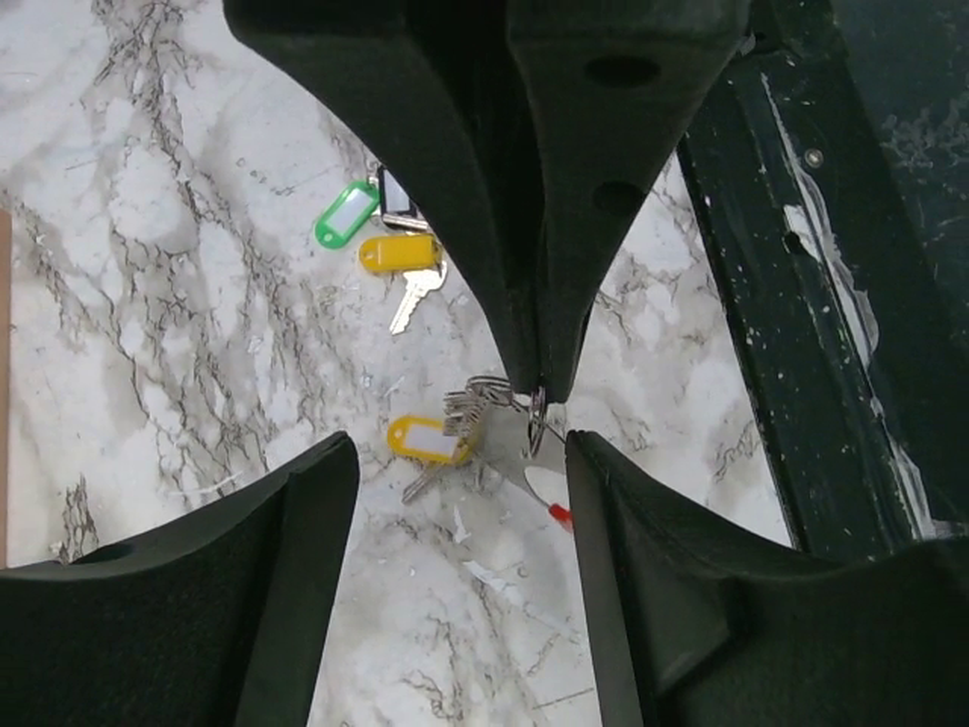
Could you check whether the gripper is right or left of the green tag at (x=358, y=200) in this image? right
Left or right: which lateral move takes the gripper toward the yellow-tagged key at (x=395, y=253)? left
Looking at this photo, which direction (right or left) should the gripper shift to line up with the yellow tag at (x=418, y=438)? left
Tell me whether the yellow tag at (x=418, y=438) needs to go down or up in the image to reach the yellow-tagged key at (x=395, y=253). up
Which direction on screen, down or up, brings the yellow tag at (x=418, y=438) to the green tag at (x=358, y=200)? up
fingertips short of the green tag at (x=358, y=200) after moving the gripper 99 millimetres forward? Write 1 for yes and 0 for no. 1
